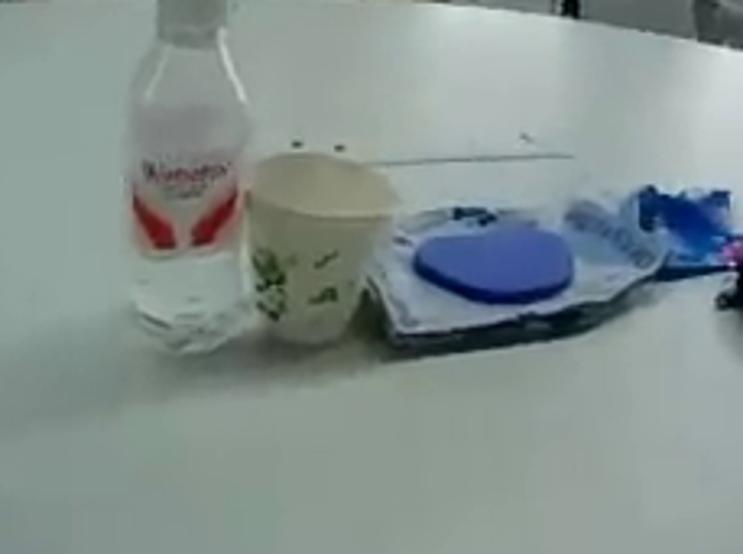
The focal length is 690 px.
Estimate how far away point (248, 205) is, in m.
0.30
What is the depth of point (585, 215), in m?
0.49
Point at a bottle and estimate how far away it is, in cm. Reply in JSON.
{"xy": [186, 150], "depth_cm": 25.3}
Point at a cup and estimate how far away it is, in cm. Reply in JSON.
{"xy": [316, 244], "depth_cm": 30.1}
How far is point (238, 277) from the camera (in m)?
0.31
